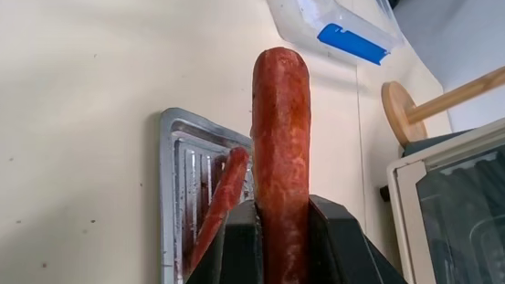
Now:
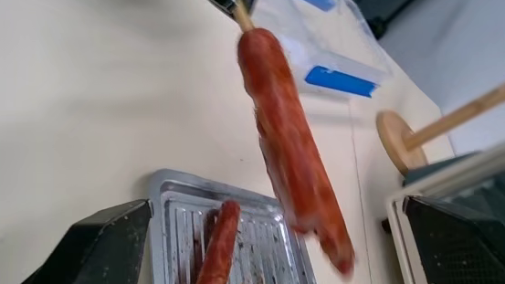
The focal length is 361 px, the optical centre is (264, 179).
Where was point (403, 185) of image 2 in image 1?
[403, 156]
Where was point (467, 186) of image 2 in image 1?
[469, 158]
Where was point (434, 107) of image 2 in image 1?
[436, 84]
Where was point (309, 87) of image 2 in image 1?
[320, 46]
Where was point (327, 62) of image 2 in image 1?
[341, 21]
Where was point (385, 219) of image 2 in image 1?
[384, 186]
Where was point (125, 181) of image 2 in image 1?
[136, 116]
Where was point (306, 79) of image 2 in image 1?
[318, 37]
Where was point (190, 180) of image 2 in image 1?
[201, 122]
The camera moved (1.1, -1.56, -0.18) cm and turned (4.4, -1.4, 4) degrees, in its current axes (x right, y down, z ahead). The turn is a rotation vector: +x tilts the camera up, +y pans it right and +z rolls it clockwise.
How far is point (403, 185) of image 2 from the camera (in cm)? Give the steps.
Same point in image 1: (403, 156)
Lens distortion: small
Without the rotation = (403, 156) rotated by (-4.4, 1.4, -4) degrees = (412, 174)
Disparity in y = 174 - 185 = -11 px
Pixels from centre = 174 - 179 = -5 px
Depth = (focal length * move down - pixels from centre * move ahead) / disparity = (361 * (-1.56) - (-5) * (-0.18)) / (-11) = (-563.16 - 0.9) / (-11) = -564.06 / (-11) = 51.3 cm
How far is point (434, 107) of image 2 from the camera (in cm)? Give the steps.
Same point in image 1: (436, 84)
Lens distortion: small
Without the rotation = (436, 84) rotated by (-4.4, 1.4, -4) degrees = (438, 100)
Disparity in y = 100 - 107 = -7 px, too small to triangulate
Depth: about 81.3 cm
